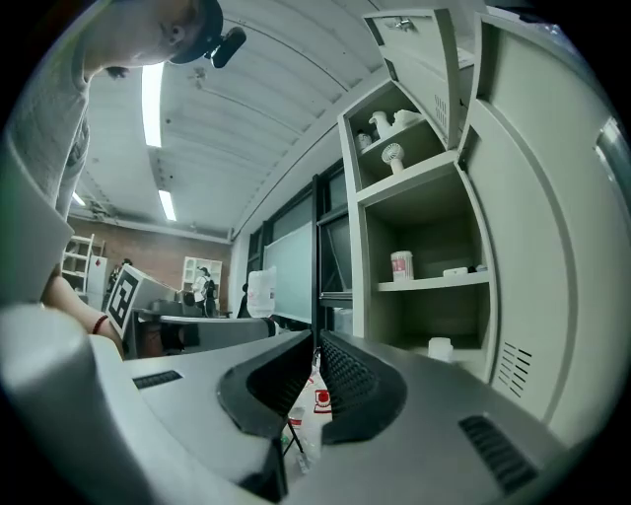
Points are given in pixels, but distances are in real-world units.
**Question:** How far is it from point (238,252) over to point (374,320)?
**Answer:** 3.6m

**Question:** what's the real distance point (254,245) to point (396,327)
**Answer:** 3.3m

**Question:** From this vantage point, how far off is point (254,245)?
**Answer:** The depth is 3.3m.

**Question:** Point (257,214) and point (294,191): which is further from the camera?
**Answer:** It's point (257,214).

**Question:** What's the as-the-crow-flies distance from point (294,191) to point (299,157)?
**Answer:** Looks like 0.6m.

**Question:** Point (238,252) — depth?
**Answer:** 3.4m from the camera.

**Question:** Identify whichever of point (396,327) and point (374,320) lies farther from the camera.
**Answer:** My answer is point (396,327).

